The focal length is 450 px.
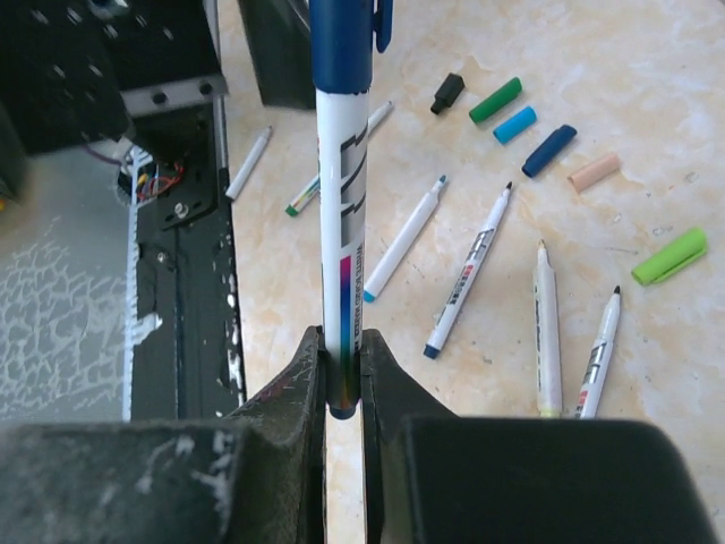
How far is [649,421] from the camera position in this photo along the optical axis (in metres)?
0.239

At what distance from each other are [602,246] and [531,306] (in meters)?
0.057

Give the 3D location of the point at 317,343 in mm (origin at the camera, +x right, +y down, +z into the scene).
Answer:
(-13, 19, 125)

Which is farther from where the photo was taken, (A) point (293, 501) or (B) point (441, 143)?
(B) point (441, 143)

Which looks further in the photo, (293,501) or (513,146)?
(513,146)

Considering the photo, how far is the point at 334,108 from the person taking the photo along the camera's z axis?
0.082m

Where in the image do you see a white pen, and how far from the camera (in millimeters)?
[342, 227], 97 millimeters

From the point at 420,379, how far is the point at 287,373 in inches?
8.27

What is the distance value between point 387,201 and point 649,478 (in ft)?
1.088

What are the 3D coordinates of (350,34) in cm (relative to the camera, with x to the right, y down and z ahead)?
(-0.2, -4.1, 7.5)

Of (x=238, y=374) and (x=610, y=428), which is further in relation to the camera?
(x=238, y=374)

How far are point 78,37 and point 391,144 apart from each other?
0.819 feet

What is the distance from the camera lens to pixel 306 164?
0.404 metres

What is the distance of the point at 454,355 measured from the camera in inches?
11.59

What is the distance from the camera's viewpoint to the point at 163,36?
18.2cm

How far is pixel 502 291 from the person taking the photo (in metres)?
0.294

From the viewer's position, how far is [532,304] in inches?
11.19

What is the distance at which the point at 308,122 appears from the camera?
42.0 centimetres
